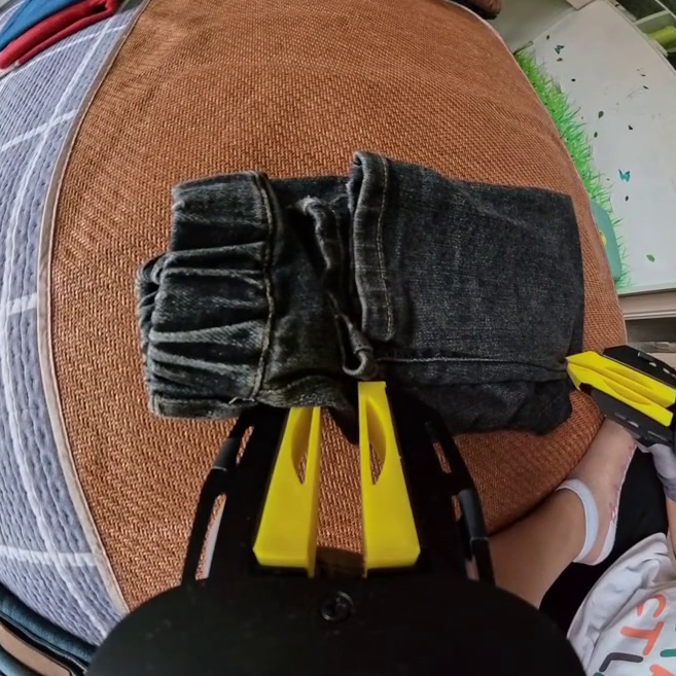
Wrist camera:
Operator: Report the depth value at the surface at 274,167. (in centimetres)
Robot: The surface at 274,167 lies at roughly 25.8 centimeters from the camera.
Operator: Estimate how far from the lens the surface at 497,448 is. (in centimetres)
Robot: Looking through the camera, the surface at 497,448 is about 27.4 centimeters away.
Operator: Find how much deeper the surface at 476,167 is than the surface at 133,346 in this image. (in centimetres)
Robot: The difference in camera distance, the surface at 476,167 minus the surface at 133,346, is 13.0 centimeters.
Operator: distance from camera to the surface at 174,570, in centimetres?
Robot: The camera sees the surface at 174,570 at a depth of 17.8 centimeters.
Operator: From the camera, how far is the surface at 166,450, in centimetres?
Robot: The surface at 166,450 lies at roughly 20.1 centimeters from the camera.
